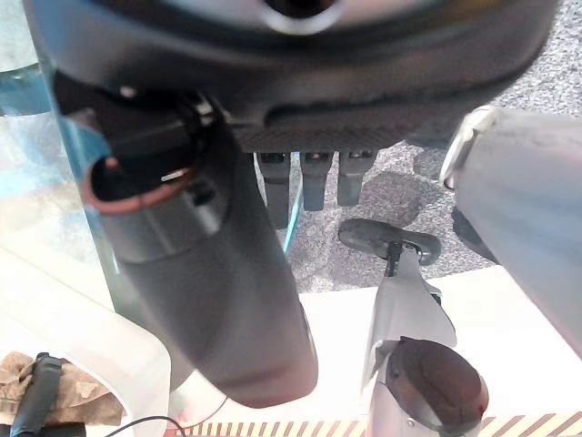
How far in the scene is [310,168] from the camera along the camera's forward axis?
0.460 feet

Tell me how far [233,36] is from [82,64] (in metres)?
0.028

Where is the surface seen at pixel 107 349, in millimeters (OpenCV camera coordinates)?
(-200, 134, 304)

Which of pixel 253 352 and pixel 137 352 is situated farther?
pixel 137 352

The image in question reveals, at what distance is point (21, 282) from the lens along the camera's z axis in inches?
13.51

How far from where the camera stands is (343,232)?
2.107 feet

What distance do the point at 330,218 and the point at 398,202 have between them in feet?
0.504

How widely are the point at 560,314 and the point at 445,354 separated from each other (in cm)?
15.0

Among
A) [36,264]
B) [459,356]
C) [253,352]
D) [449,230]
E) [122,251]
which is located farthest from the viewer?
[449,230]

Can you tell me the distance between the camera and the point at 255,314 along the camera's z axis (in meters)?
0.084

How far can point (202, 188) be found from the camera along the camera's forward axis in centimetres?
6.4

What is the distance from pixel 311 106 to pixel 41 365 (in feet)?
1.478

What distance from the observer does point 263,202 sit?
8.1cm

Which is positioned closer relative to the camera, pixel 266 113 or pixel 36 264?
pixel 266 113

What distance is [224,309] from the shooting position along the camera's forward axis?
79mm

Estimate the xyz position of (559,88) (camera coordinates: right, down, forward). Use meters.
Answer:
(0.476, -0.243, 0.471)

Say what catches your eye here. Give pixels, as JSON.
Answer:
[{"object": "cloth", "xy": [73, 391]}]

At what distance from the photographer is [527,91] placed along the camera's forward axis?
19.25 inches
